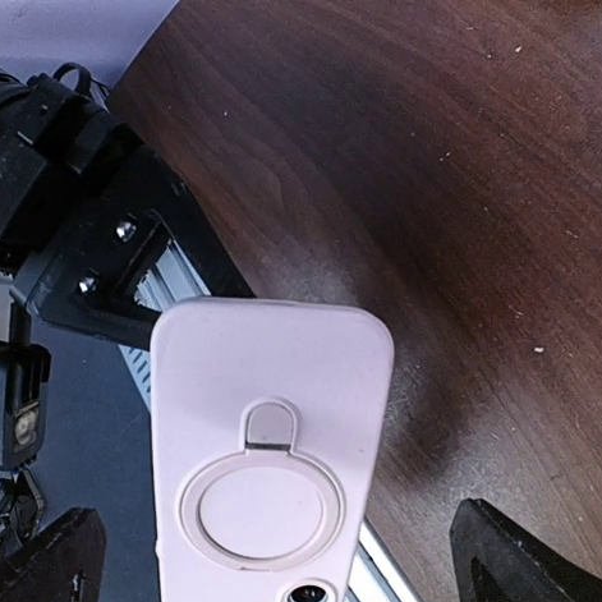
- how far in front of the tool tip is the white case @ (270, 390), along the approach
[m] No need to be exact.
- About 0.04 m
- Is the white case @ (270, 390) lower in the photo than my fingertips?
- No
